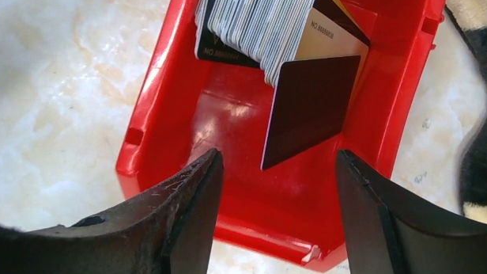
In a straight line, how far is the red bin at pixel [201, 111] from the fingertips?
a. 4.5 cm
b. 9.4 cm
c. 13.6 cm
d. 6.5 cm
b.
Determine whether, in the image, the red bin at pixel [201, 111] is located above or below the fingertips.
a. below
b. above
b.
